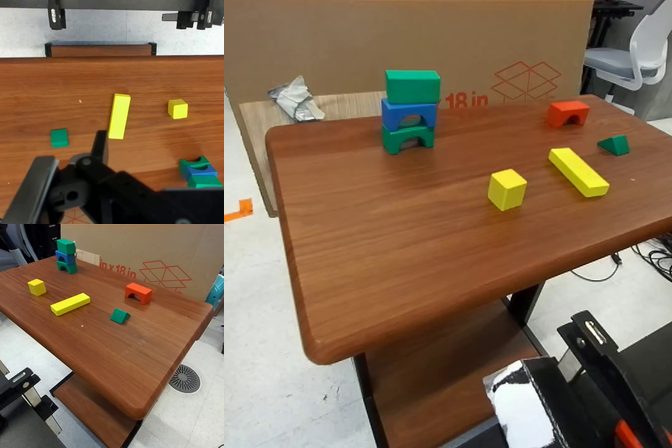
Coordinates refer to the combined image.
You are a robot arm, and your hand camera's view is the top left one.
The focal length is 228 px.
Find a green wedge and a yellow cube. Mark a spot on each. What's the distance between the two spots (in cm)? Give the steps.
Green wedge: at (204, 181), depth ≈ 45.5 cm
Yellow cube: at (178, 109), depth ≈ 42.7 cm
Offset across the image ≈ 15.5 cm
Depth offset = 45.5 - 42.7 = 2.8 cm
Distance = √(offset across the image² + depth offset²) = √(15.5² + 2.8²) = 15.8 cm
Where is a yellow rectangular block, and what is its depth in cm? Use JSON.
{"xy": [119, 116], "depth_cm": 43.9}
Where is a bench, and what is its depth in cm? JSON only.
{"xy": [26, 102], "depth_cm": 41.3}
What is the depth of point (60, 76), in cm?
40.6
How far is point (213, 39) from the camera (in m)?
1.12
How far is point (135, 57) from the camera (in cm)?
42.6
